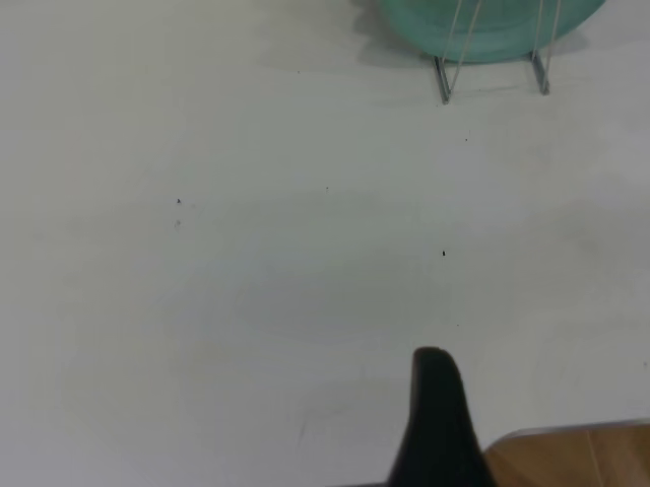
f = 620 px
Comparing how far the point at (x=527, y=409) and the point at (x=83, y=135) are from the camera, the farther is the point at (x=83, y=135).
The point at (x=216, y=249) has a depth from the camera of 48 cm.
Looking at the point at (x=313, y=458) and the point at (x=587, y=135), what sits nearer the lens is the point at (x=313, y=458).
The point at (x=84, y=456) lies at roughly 42 cm from the camera.
Straight-line distance, the point at (x=587, y=135) to the point at (x=527, y=409): 24 cm.
